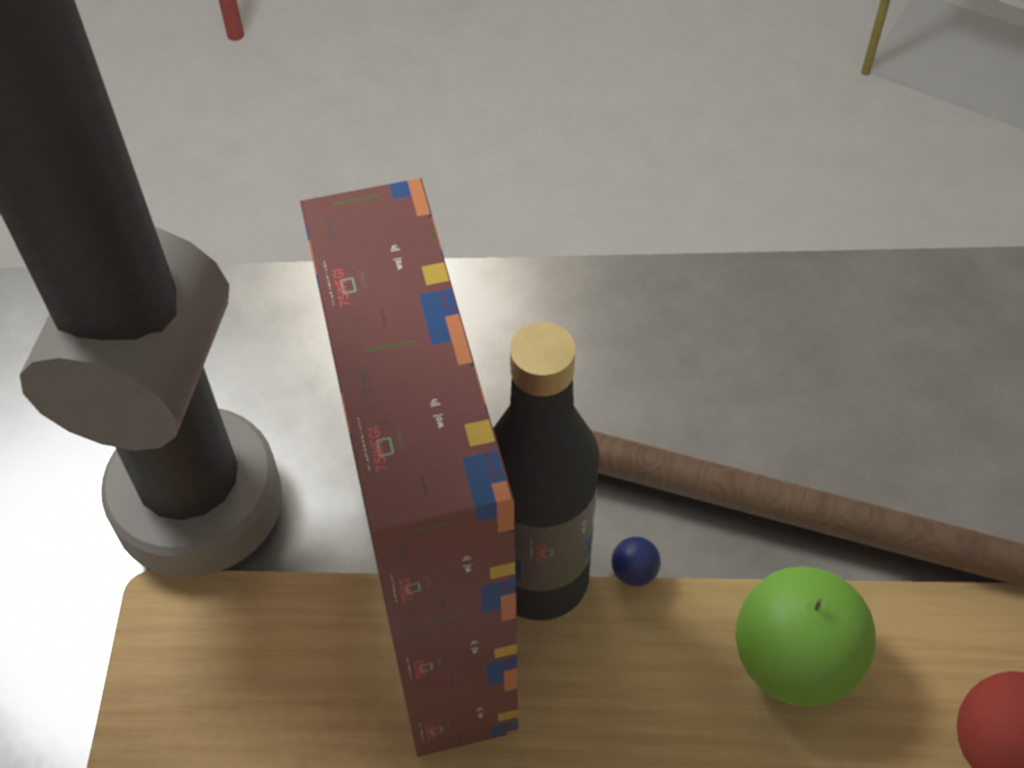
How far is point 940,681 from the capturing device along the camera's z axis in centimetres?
75.2

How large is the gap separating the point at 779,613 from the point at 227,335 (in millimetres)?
420

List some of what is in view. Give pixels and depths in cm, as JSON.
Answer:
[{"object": "ball", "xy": [636, 561], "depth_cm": 76.7}]

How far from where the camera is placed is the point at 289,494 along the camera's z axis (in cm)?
82.9

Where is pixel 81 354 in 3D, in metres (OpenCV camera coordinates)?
(-0.204, -0.014, 0.626)

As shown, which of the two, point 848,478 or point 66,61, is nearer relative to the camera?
point 66,61

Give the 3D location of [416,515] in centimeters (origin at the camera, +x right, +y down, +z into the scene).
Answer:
(-3.7, 5.2, 51.8)

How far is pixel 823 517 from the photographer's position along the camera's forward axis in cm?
78.9

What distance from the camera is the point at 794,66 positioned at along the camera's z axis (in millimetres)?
2068

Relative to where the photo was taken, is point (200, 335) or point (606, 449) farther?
point (606, 449)

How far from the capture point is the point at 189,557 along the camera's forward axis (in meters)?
0.771

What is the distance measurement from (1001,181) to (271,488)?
1465 mm

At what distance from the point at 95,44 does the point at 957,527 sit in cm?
174.4

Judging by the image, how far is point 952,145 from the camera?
77.45 inches

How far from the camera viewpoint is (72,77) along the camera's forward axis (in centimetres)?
51.8

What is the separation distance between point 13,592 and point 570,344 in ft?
1.323

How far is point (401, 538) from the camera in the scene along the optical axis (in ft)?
1.720

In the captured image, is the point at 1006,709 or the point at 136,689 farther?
the point at 136,689
